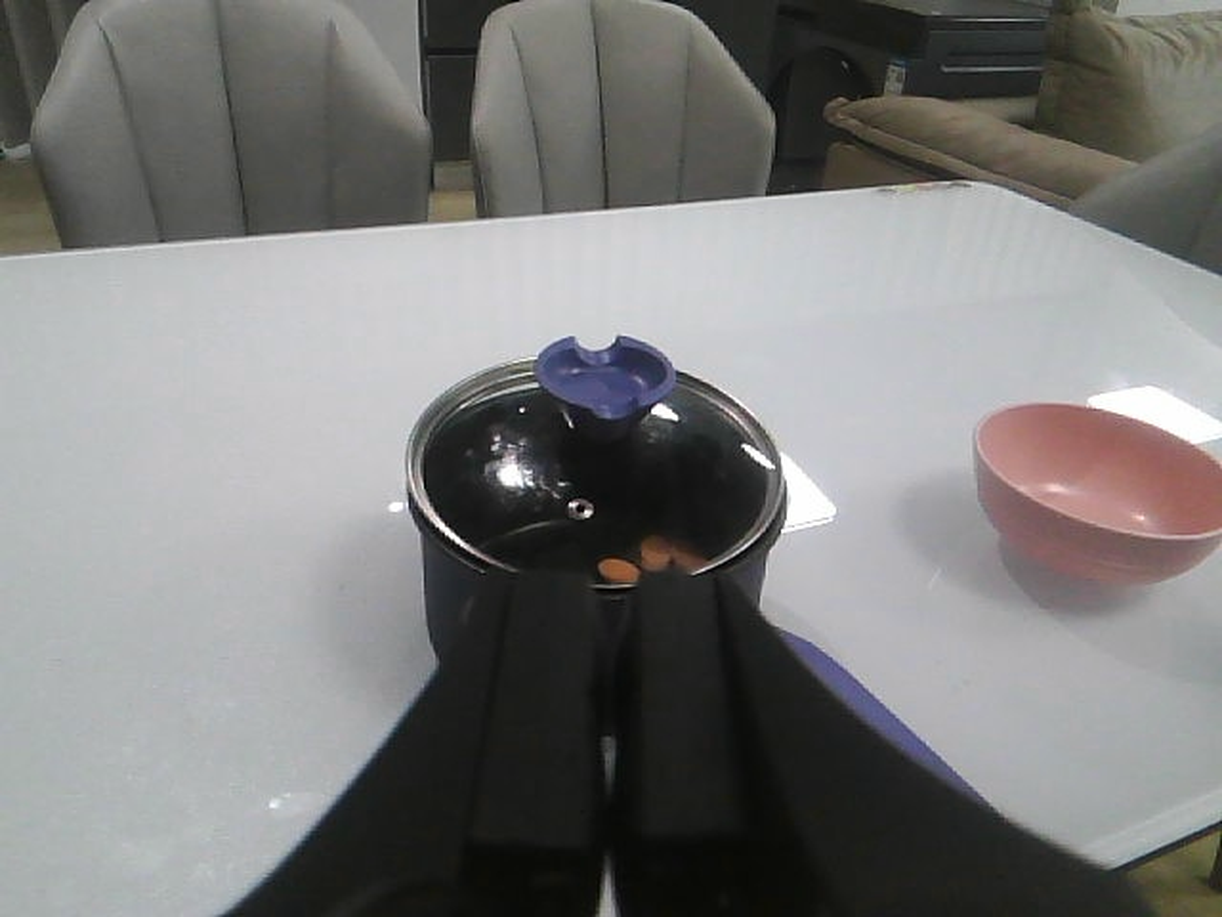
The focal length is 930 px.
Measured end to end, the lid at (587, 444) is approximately 16.9cm.
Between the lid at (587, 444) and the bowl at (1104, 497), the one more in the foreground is the lid.
